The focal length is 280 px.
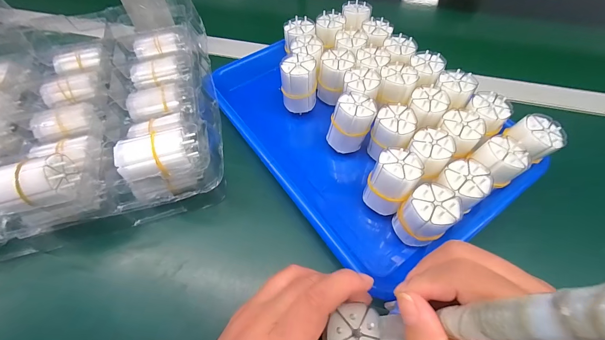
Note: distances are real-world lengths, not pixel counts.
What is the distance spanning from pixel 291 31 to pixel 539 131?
28.4 centimetres

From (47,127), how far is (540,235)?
1.362 metres

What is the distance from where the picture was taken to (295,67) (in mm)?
304

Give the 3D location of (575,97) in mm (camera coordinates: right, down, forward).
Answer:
(890, -237, 926)

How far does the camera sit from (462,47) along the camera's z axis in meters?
1.373

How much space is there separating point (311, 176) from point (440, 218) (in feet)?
0.447

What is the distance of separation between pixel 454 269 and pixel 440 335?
0.106ft

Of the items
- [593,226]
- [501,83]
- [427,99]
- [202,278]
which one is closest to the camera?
[202,278]

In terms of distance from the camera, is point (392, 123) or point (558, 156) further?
point (558, 156)

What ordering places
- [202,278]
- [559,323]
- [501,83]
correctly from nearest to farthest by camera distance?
[559,323]
[202,278]
[501,83]

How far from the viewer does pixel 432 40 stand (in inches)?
57.68

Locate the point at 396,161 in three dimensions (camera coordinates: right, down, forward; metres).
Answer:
(0.081, -0.007, 0.246)

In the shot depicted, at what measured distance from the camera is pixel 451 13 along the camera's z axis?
1372 millimetres

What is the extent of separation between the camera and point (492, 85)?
1031 millimetres

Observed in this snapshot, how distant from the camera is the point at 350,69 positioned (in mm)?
311

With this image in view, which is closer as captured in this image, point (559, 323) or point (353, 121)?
point (559, 323)

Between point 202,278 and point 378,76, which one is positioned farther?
point 378,76

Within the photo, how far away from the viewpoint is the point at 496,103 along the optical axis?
286 mm

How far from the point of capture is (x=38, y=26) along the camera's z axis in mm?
368

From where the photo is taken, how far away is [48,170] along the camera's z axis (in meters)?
0.229

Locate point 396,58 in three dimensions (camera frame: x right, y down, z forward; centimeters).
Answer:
(10.8, -12.8, 32.5)

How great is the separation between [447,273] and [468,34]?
1.543 meters

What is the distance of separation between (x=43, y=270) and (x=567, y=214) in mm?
1314
